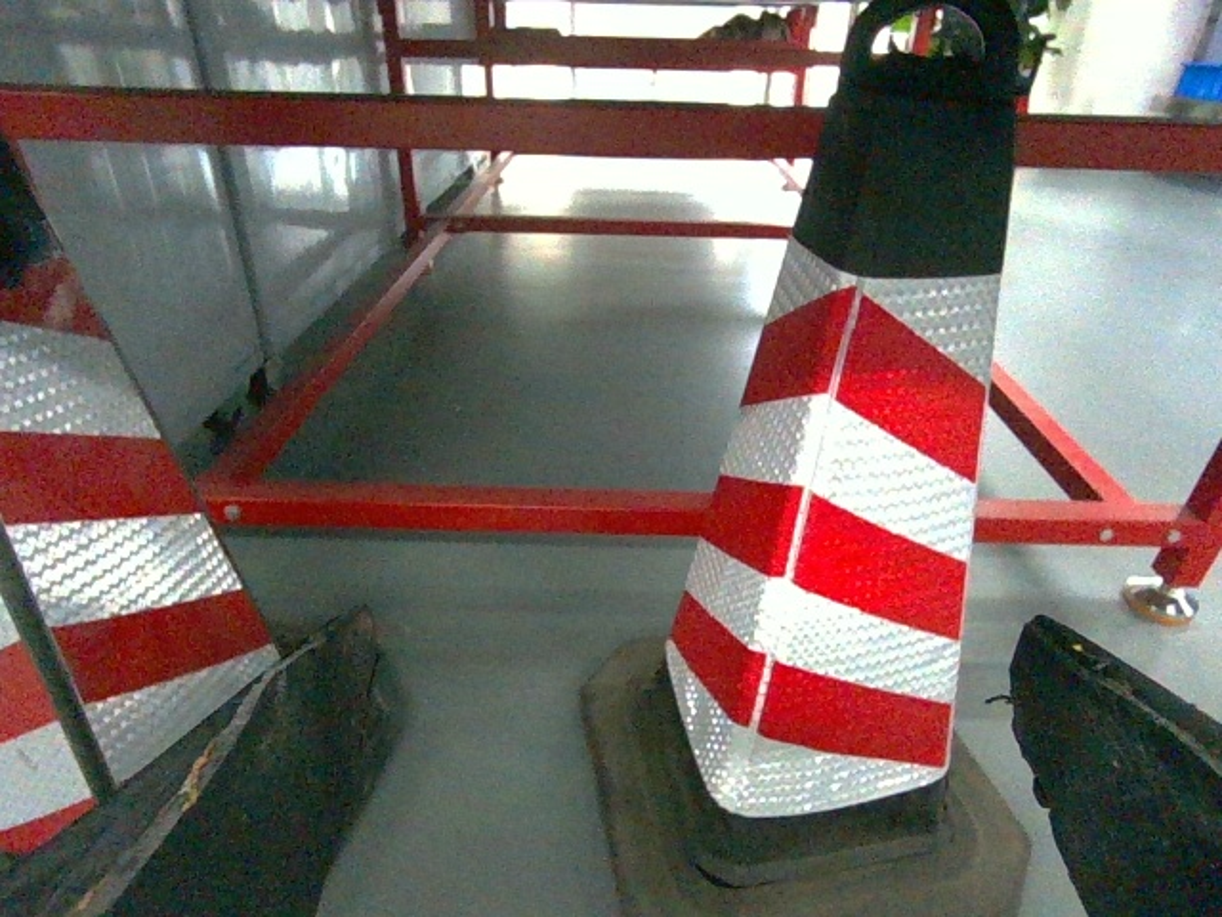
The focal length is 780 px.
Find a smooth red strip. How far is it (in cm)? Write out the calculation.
Position in the image: (62, 478)
Edge pixels: (99, 436), (99, 518)
Size in pixels = 518 - 436 = 82 px
True size ≈ 5.2 cm
Depth = focal length * true size / size in pixels = 780 * 5.2 / 82 = 49.5 cm
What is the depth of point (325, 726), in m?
0.085
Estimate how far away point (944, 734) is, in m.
0.607
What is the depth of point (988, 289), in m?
0.454
